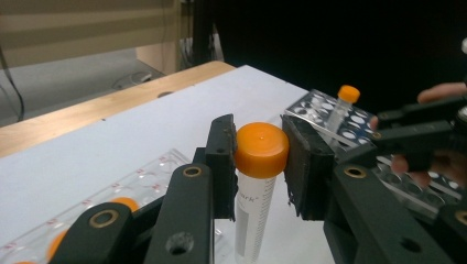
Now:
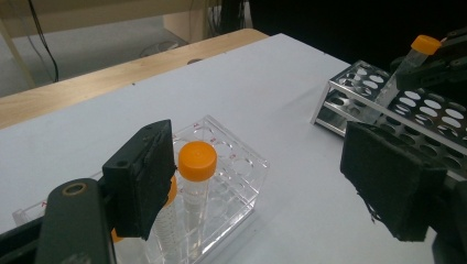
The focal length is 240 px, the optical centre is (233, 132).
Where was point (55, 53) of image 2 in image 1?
[21, 87]
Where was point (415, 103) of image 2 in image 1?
[360, 127]
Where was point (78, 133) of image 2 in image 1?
[45, 172]
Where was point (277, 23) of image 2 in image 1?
[245, 53]
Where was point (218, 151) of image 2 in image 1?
hidden
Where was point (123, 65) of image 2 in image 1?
[94, 101]
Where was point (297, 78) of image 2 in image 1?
[262, 107]
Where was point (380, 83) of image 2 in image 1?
[330, 109]
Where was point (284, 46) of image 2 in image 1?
[249, 77]
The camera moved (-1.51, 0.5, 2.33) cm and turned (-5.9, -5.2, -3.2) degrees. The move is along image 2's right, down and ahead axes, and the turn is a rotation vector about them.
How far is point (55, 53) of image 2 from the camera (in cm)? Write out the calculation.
Same point in image 1: (21, 87)
Lens distortion: small
Corrected for the turn = (21, 87) rotated by (5.9, 5.2, 3.2) degrees = (55, 54)
Parallax in y = 54 - 53 = 1 px, too small to triangulate
Depth by eye ≈ 173.9 cm
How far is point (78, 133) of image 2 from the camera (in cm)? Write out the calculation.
Same point in image 1: (45, 172)
Lens distortion: small
Corrected for the turn = (45, 172) rotated by (5.9, 5.2, 3.2) degrees = (78, 136)
Parallax in y = 136 - 133 = 3 px, too small to triangulate
Depth by eye ≈ 28.9 cm
